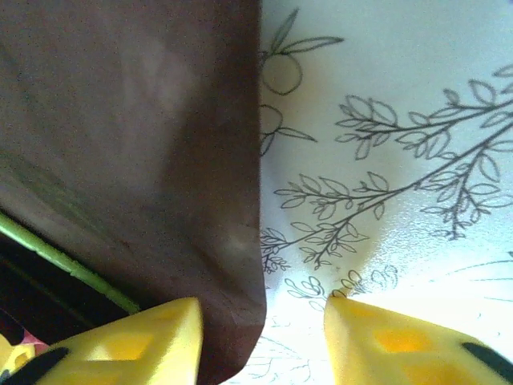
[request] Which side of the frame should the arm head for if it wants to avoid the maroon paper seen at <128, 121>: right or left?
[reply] Right
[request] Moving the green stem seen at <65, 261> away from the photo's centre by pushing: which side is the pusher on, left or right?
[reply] Right
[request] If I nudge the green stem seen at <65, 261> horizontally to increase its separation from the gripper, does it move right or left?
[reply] Left
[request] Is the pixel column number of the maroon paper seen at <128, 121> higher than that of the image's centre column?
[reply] No
